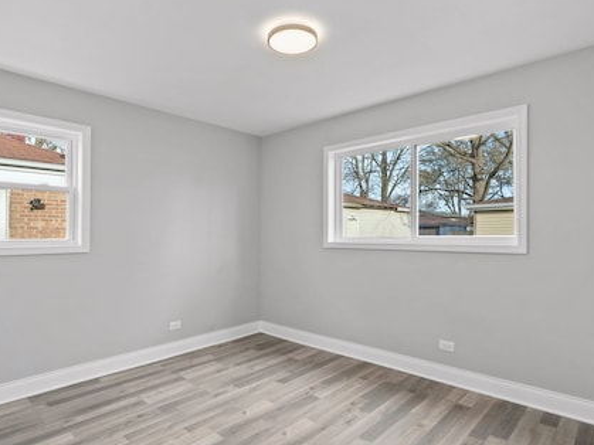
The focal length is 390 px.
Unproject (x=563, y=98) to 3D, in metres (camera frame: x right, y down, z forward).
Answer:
(1.90, -0.88, 2.75)

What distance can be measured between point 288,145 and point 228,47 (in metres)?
2.05

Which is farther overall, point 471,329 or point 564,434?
point 471,329

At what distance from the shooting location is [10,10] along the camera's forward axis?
2356mm

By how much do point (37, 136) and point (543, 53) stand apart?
3.98 m

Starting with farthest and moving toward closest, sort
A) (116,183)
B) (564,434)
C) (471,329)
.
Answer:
(116,183), (471,329), (564,434)

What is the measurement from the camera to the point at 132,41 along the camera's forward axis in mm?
2698

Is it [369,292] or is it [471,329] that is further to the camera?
[369,292]

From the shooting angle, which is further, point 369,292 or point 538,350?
point 369,292

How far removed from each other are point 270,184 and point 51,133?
2.35 m

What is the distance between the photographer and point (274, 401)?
296 centimetres

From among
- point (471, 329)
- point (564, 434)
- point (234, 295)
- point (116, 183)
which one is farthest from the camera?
point (234, 295)

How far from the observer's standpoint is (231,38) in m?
2.65

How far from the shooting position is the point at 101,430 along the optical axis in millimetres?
2558

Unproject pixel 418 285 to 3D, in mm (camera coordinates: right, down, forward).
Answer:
(1125, 585, 3523)

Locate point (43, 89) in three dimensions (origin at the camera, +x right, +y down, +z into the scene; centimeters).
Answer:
(-209, -109, 333)

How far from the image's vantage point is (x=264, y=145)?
506 centimetres

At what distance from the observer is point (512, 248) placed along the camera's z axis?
9.69ft

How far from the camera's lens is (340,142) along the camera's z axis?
421cm

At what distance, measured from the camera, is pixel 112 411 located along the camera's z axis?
2.82 meters

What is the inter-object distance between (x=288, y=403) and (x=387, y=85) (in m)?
2.73

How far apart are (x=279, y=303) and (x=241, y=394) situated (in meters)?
1.75

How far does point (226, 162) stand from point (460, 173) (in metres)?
2.62
